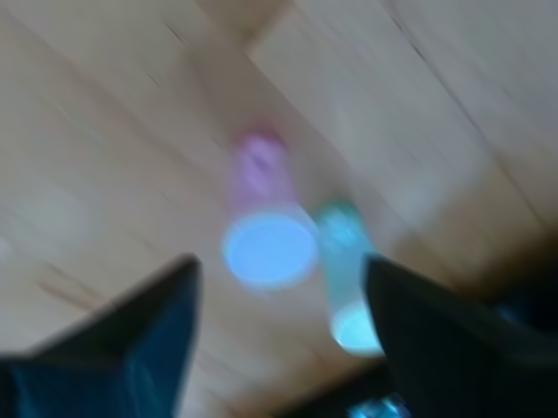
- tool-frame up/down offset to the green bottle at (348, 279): 2.0 cm down
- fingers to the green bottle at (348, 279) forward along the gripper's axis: 2.6 cm
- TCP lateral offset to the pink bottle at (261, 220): 0.9 cm to the left
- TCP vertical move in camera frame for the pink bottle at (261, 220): Up
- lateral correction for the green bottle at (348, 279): Right
